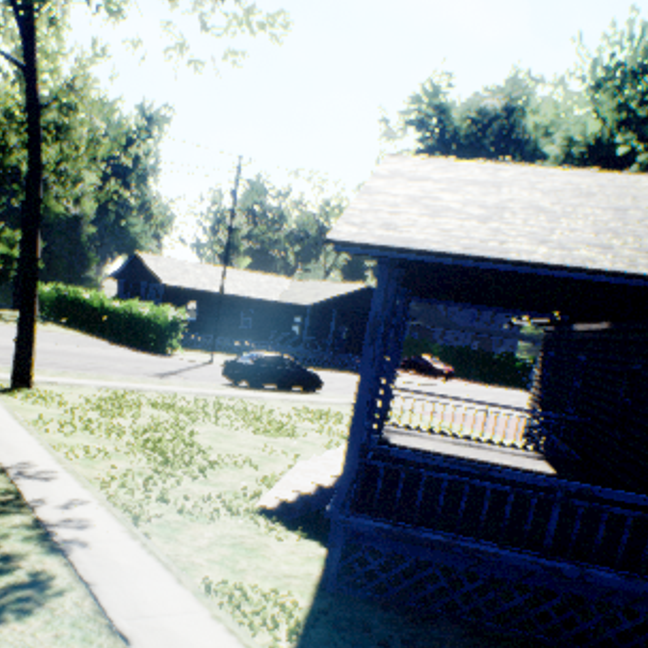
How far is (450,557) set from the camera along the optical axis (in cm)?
874

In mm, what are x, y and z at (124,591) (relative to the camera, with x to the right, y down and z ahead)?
(-2323, 3141, 7350)

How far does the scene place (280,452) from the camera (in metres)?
17.6

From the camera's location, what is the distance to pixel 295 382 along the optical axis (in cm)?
3182

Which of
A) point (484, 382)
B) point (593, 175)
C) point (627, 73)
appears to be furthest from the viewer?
point (484, 382)

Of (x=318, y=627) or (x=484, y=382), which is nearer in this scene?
(x=318, y=627)

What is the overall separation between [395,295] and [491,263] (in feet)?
10.6

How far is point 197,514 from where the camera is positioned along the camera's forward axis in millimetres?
11075

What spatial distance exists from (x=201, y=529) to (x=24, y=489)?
305cm

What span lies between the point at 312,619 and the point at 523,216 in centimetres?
595

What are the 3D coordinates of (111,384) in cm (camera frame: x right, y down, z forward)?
(-789, 230, 2429)

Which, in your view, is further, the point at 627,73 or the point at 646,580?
the point at 627,73

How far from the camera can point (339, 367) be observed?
54.7m

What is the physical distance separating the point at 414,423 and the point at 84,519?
20135 mm

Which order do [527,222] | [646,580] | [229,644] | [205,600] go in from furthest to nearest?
[527,222], [646,580], [205,600], [229,644]

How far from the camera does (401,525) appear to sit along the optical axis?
28.9 feet

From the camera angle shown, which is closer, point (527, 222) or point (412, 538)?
point (412, 538)

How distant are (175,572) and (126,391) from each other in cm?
1663

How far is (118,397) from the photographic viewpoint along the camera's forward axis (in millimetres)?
21829

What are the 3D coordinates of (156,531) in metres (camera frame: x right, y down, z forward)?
(-2.57, 3.21, 9.85)

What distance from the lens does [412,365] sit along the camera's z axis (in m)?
62.0

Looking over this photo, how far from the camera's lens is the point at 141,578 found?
7.81 metres

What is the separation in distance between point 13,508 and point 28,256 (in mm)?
12928
